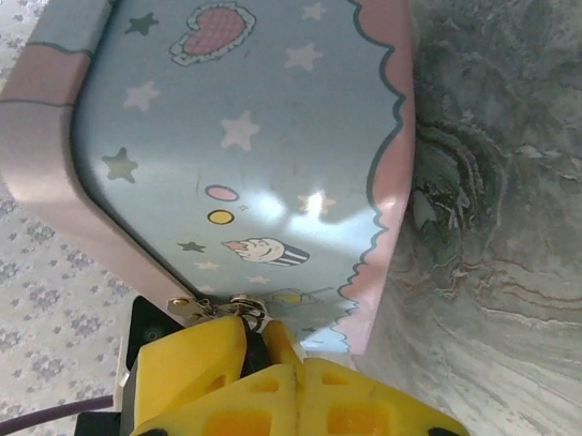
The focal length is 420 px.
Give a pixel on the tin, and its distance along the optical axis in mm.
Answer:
(249, 129), 66 mm

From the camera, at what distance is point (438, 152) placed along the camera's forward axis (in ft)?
0.575

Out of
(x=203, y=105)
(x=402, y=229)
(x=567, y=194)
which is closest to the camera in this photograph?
(x=203, y=105)

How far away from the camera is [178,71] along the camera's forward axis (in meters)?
0.070

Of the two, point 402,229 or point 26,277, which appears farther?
point 26,277

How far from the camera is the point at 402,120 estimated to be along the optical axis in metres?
0.066

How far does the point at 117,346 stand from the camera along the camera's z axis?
0.698 metres

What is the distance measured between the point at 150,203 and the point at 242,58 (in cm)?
2.9

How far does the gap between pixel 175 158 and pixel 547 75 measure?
0.339ft

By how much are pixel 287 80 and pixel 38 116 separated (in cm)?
4.0

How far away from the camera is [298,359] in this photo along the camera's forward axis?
11.3cm

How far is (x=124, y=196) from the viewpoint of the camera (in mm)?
72

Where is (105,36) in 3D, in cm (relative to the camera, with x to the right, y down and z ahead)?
(-3.3, -3.2, 7.5)

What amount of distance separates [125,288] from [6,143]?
714mm

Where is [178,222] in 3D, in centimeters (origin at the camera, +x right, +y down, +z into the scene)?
(-2.1, 0.1, 7.9)

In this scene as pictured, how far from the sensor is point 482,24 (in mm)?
136

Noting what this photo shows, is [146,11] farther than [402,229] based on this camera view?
No

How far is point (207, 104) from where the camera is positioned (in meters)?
0.068
